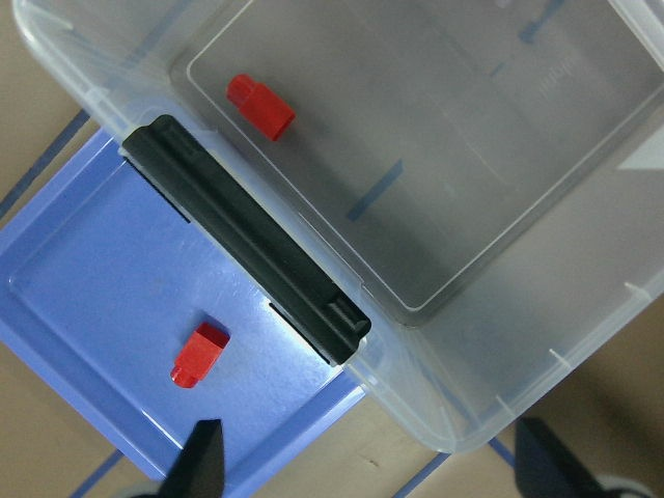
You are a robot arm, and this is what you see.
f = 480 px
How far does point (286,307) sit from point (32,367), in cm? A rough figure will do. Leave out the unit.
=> 30
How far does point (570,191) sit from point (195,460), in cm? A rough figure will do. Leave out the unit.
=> 43
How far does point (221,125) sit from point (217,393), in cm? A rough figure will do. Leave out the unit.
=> 26
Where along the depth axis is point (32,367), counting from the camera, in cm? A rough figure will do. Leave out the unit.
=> 44
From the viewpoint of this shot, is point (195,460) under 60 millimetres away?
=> no
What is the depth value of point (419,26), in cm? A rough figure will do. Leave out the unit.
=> 43
